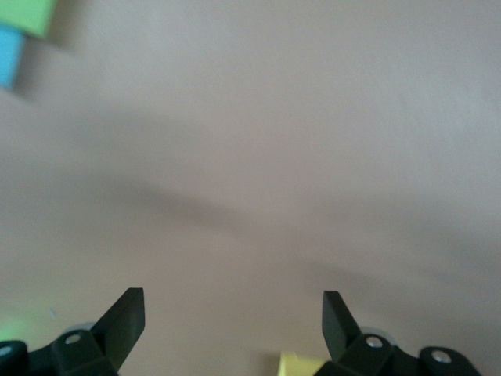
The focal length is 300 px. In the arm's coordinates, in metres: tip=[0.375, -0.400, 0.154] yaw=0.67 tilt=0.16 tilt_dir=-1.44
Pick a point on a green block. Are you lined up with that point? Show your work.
Green block: at (28, 16)
Going straight down, the gripper lands at: (255, 215)
Offset right in the picture ≈ -0.210 m
Offset up in the picture ≈ 0.198 m
Picture right, in the arm's axes = (cos(yaw), sin(yaw)) = (cos(0.67), sin(0.67)) = (0.784, 0.621)
Picture up, in the arm's axes = (-sin(yaw), cos(yaw)) = (-0.621, 0.784)
Move = offset right · picture right + offset up · picture up = -0.210 · (0.784, 0.621) + 0.198 · (-0.621, 0.784) = (-0.288, 0.025) m
New position = tip + move = (0.375, -0.400) + (-0.288, 0.025) = (0.087, -0.375) m
Distance to move = √((-0.288)² + 0.025²) = 0.289 m
Lined up (within 0.02 m)? 0.289 ≥ 0.02, so no
